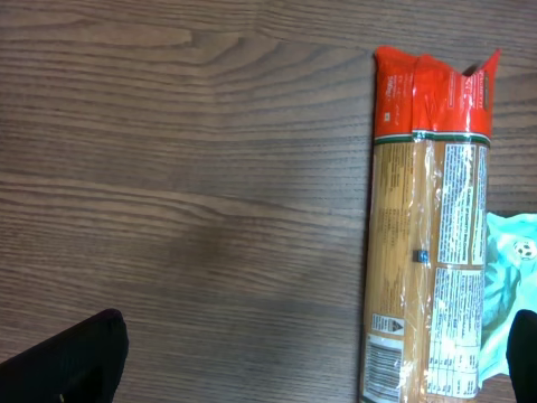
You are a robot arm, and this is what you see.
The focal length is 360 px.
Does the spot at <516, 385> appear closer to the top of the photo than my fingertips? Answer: No
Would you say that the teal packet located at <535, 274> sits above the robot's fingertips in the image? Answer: Yes
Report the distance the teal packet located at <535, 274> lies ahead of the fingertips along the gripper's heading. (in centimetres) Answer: 12.6 cm
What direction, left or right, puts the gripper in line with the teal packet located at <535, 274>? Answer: Right
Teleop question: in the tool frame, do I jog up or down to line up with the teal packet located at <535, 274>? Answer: Down
